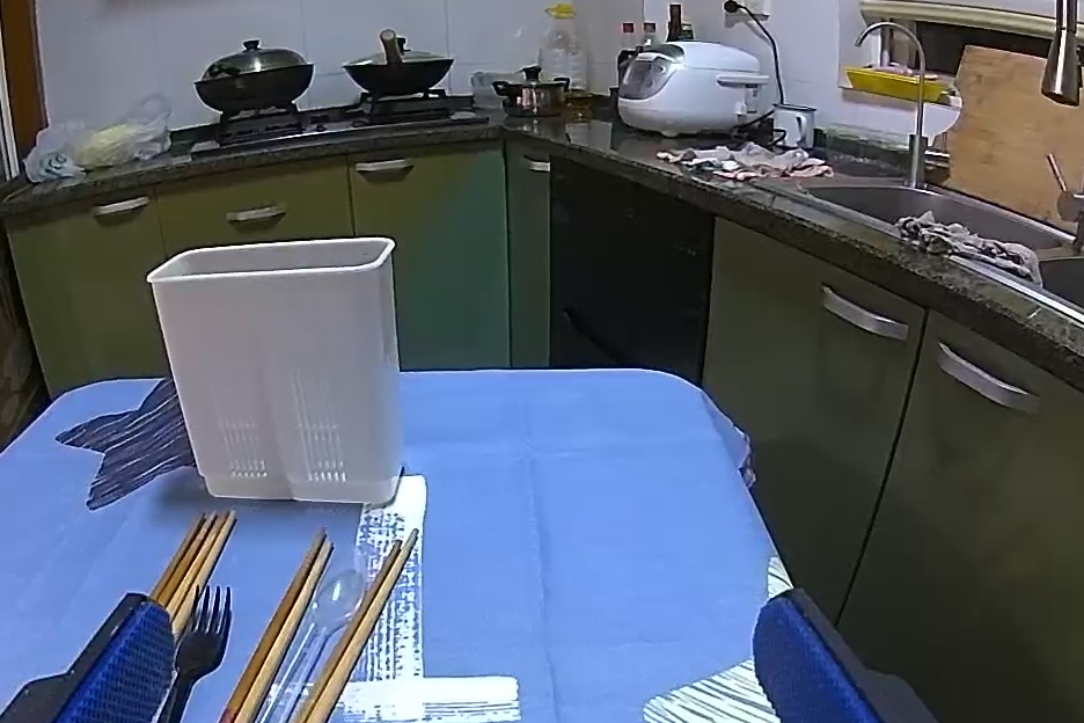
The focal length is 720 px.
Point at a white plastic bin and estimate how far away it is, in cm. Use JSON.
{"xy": [276, 336], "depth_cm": 39.9}
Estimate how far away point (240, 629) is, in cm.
35.9
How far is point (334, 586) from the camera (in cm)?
38.6
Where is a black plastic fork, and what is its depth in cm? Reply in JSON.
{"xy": [199, 655], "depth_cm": 33.7}
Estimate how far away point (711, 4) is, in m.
1.575
